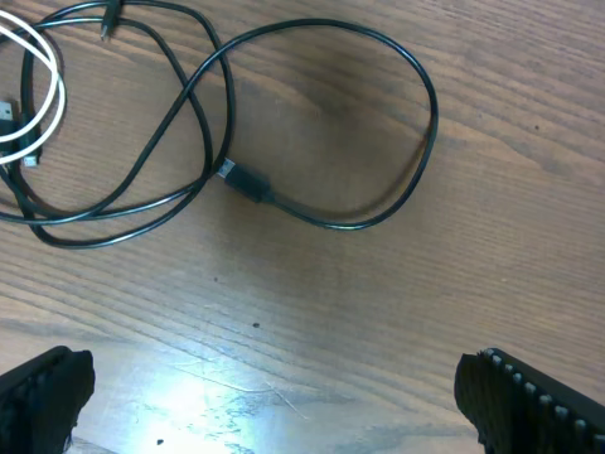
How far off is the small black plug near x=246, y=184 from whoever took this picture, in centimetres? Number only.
27.1
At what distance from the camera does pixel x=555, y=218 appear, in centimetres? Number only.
29.5
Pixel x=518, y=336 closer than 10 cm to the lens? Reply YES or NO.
NO
